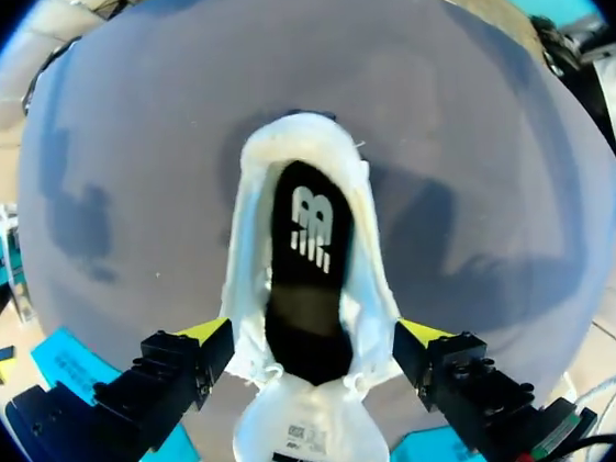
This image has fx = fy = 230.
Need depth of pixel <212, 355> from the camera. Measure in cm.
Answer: Its depth is about 8.1 cm.
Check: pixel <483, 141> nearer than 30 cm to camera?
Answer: Yes
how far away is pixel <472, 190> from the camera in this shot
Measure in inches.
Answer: Roughly 7.3 in from the viewpoint.
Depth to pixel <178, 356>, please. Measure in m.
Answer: About 0.061 m from the camera.
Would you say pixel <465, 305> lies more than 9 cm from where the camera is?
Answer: Yes
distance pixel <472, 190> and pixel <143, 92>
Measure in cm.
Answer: Close to 37.4 cm.
